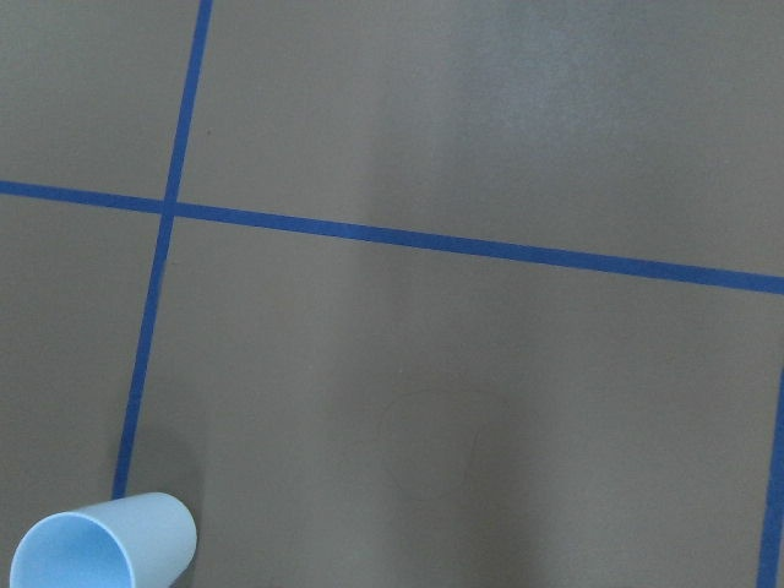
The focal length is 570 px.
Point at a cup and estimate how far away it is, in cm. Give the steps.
Location: (135, 542)
Edge pixels: (22, 540), (195, 540)
Apparent size = 195 − 22 = 173 px
Actual size ≈ 9.7 cm
Depth = focal length × actual size ÷ apparent size = 570 × 9.7 ÷ 173 = 32.0 cm
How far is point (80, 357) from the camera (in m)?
0.402
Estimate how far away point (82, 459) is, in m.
0.396
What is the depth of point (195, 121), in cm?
39.9
